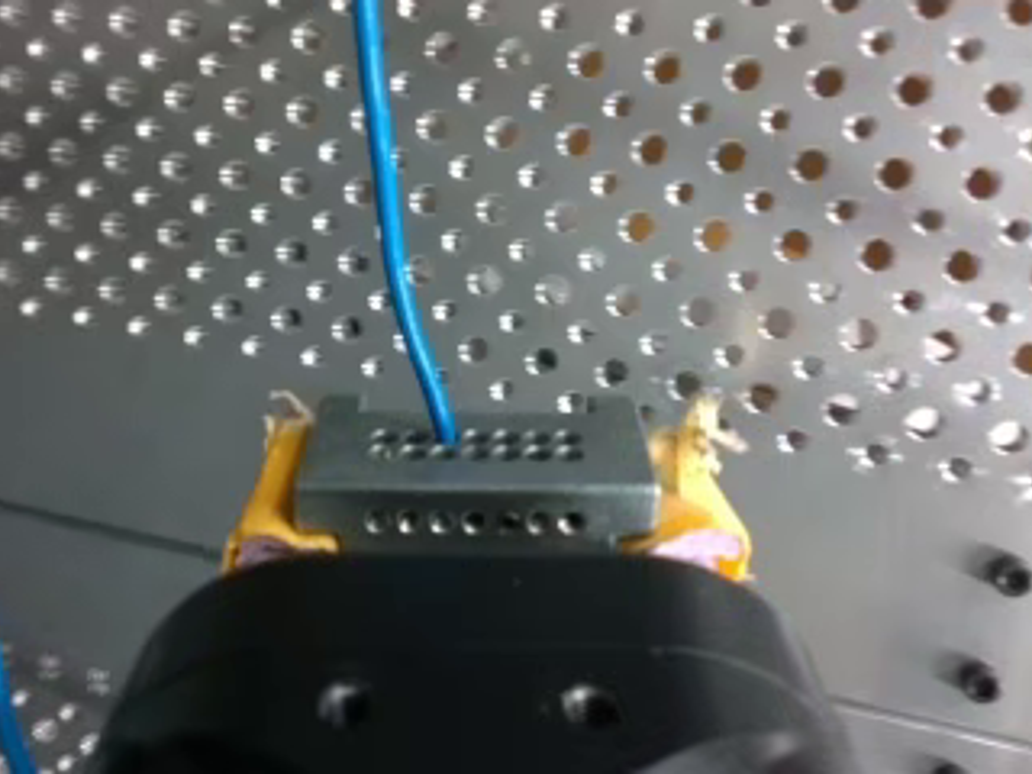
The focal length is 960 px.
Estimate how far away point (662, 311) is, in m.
0.260
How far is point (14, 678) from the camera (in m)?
0.346
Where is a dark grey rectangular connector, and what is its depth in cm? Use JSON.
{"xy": [543, 485], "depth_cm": 11.4}
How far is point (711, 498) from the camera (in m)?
0.123
